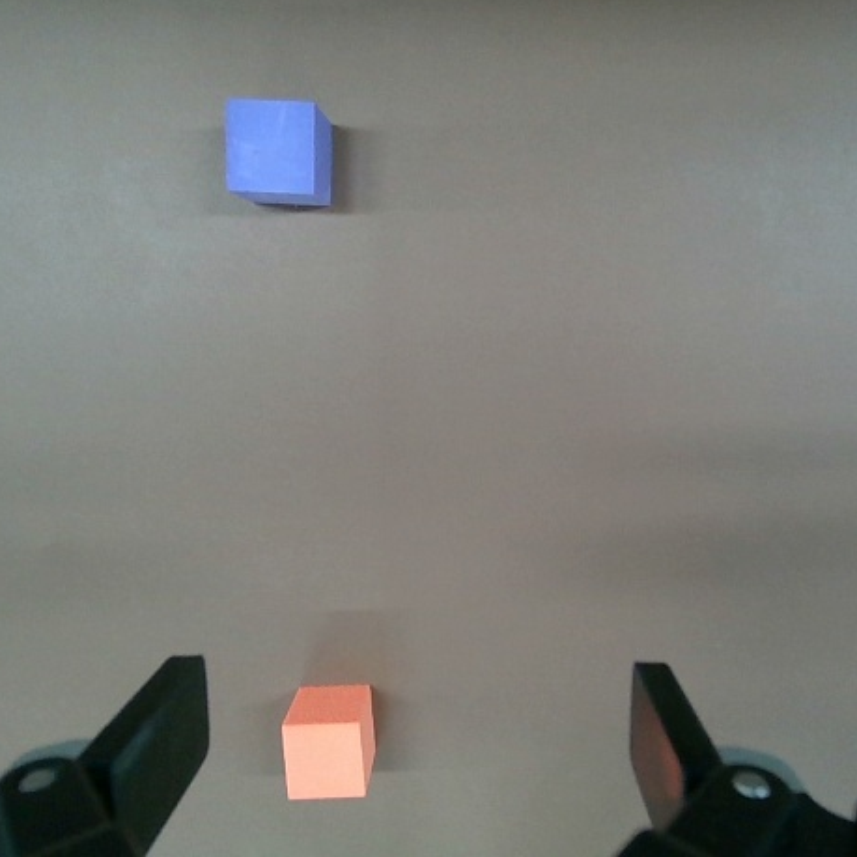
Question: What gripper opening do I need for the purple block @ (x=275, y=150)? Roughly is fine.
Answer: 3 inches

Question: What's the orange block @ (x=329, y=742)'s width? Roughly is fine.
Answer: 3 inches

Question: What's the as-the-crow-flies distance from the orange block @ (x=329, y=742) to the purple block @ (x=275, y=150)? Roughly is fine.
Answer: 17 inches

Question: For this image, determine the depth of the purple block @ (x=275, y=150). Roughly is fine.
Answer: 19 inches

